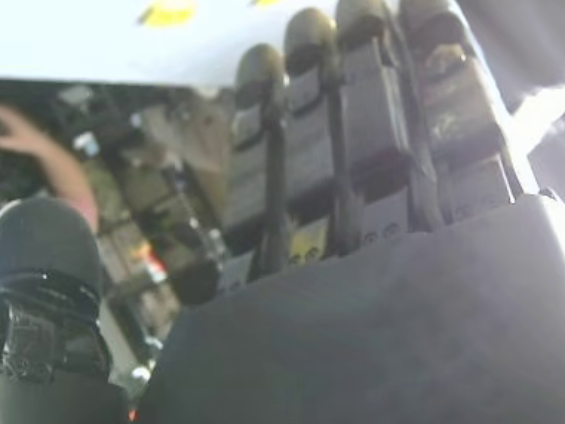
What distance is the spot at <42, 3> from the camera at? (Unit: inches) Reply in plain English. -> The spot at <42, 3> is at a depth of 11.9 in.
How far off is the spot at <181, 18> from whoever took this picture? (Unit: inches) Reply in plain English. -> The spot at <181, 18> appears at a camera distance of 16.0 in.
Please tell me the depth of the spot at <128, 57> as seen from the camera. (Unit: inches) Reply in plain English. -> The distance between the lens and the spot at <128, 57> is 16.5 in.
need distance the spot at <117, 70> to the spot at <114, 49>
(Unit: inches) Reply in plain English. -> The distance separating the spot at <117, 70> and the spot at <114, 49> is roughly 1.4 in.
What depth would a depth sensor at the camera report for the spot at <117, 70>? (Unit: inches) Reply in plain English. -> The z-distance from the camera to the spot at <117, 70> is 16.9 in.
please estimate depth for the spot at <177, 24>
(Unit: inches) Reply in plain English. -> The camera sees the spot at <177, 24> at a depth of 16.2 in.
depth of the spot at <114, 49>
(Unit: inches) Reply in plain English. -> The z-distance from the camera to the spot at <114, 49> is 15.6 in.
